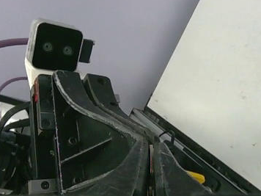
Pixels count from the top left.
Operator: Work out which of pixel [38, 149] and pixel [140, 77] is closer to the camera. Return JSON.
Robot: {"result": "pixel [38, 149]"}
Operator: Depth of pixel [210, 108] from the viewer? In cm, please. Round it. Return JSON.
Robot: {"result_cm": 64}
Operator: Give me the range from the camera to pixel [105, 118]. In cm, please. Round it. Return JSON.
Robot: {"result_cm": 19}
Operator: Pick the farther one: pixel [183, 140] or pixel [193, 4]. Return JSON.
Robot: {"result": "pixel [193, 4]"}
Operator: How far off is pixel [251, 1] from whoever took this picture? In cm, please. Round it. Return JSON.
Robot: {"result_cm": 64}
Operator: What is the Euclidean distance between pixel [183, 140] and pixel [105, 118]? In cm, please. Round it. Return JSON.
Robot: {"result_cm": 52}
